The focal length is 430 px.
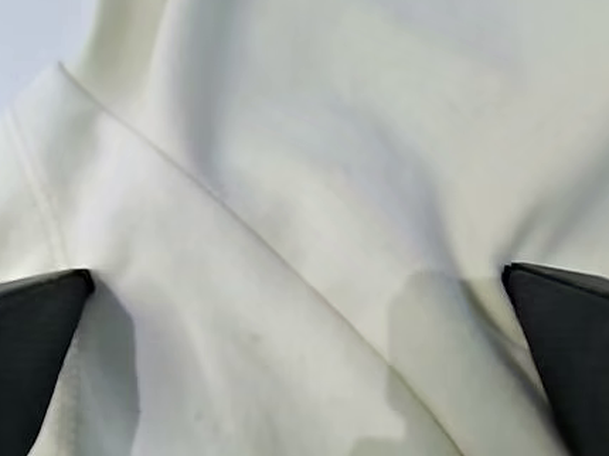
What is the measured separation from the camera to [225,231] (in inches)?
3.65

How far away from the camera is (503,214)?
3.56 inches

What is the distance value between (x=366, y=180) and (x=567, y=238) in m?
0.045

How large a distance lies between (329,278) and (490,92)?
2.28 inches

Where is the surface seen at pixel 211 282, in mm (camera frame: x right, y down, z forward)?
(-19, 11, 90)

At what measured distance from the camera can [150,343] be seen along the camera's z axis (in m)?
0.090

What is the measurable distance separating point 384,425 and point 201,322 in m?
0.042

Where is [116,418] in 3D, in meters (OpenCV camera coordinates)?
(-0.038, 0.038, 0.085)

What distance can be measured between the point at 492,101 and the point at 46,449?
121mm

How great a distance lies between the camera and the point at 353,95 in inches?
4.10

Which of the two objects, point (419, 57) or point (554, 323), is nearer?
point (554, 323)

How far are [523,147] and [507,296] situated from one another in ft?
0.110

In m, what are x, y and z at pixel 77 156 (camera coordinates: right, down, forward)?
(-0.052, -0.016, 0.105)

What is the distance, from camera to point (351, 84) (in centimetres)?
10.5

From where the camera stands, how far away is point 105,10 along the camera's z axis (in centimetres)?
11.7

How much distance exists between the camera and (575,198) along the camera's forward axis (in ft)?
0.295

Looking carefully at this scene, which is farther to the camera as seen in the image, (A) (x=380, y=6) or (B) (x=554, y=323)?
(A) (x=380, y=6)

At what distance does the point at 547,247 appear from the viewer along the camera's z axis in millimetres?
89

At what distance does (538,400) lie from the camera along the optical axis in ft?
0.246

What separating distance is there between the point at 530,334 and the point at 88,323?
3.64 inches
